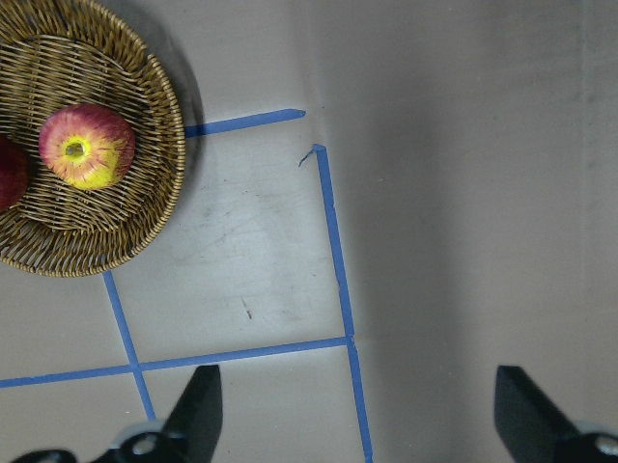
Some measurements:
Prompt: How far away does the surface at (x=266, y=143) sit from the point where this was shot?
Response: That's 412mm.

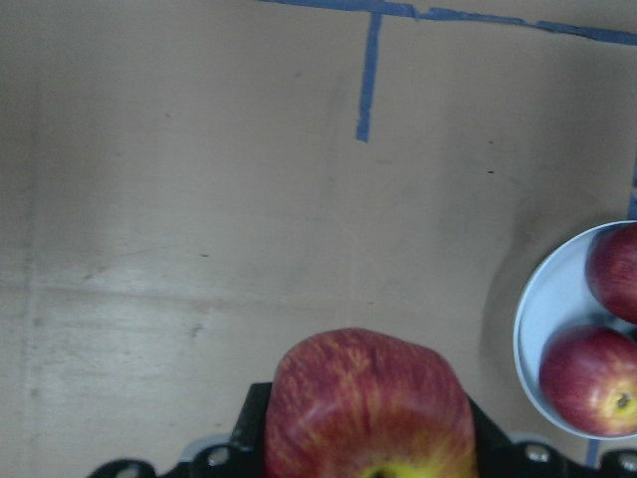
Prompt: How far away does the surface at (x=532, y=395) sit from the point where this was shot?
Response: That's 357mm.

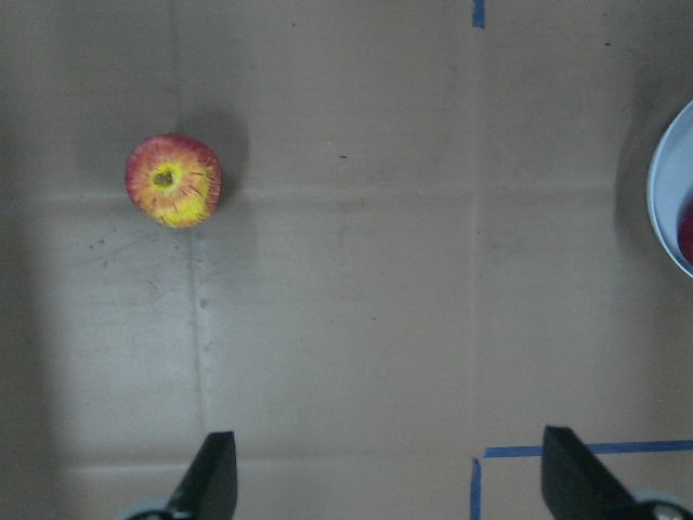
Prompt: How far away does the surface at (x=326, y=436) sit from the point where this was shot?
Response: That's 452mm.

